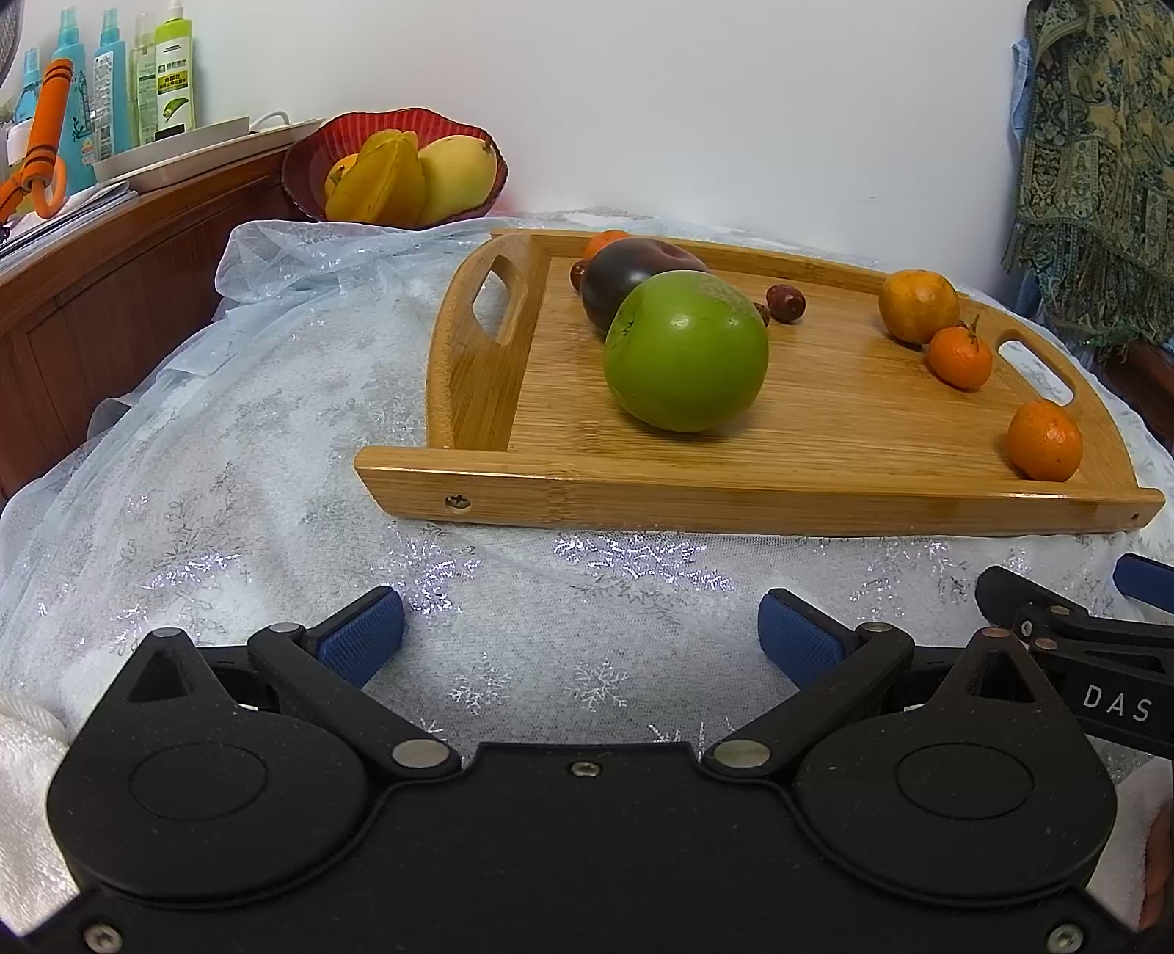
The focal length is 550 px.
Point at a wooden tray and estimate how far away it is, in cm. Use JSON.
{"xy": [853, 442], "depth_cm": 21.1}
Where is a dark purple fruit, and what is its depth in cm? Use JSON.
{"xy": [633, 260], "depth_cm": 23.3}
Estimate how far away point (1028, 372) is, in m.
0.314
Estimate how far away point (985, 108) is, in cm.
47.4
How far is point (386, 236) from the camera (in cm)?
35.5
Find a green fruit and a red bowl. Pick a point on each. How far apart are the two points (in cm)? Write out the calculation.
Green fruit: at (687, 352), depth ≈ 17.2 cm
Red bowl: at (312, 157), depth ≈ 43.2 cm
Offset in the image plane ≈ 40.2 cm
Depth offset = 43.2 − 17.2 = 26.0 cm
Distance = √(offset in the image plane² + depth offset²) = √(40.2² + 26.0²) = 47.9 cm
